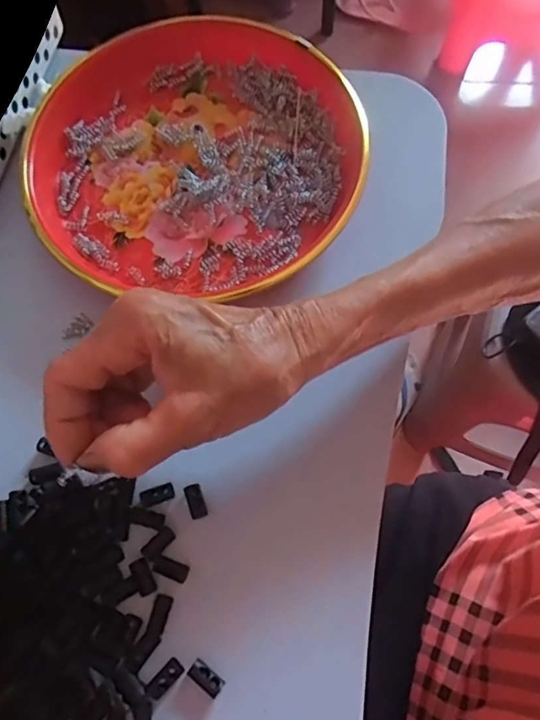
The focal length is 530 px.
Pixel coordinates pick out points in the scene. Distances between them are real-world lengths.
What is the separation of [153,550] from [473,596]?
0.233 meters

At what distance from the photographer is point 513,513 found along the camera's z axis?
15.73 inches

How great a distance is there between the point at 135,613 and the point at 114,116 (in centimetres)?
32.8

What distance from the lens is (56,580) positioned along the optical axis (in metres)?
0.277

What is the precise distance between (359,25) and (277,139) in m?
1.370

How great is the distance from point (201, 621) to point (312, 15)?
1.581 meters

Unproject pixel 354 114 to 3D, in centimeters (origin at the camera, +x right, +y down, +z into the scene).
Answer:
(5.5, -16.1, 34.6)

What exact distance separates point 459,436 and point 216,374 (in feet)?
2.617

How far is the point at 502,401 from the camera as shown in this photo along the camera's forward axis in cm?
76.0

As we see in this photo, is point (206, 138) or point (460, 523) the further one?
point (460, 523)

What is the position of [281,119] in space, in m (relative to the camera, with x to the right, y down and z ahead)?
(0.008, -0.168, 0.370)

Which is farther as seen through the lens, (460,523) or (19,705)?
(460,523)

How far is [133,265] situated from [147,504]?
15.1 centimetres

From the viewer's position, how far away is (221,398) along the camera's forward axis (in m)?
0.215

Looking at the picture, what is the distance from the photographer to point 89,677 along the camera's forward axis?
259 mm

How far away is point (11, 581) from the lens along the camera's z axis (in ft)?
0.907

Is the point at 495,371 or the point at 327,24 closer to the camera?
the point at 495,371

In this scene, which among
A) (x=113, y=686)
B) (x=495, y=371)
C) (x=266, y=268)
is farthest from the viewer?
(x=495, y=371)

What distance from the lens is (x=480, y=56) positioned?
137.0cm

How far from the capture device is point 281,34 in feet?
1.212

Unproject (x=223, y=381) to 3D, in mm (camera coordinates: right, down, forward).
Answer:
(-19, 9, 215)

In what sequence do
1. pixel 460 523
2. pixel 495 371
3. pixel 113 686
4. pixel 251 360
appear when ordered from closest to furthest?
1. pixel 251 360
2. pixel 113 686
3. pixel 460 523
4. pixel 495 371

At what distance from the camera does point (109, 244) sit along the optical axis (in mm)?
346
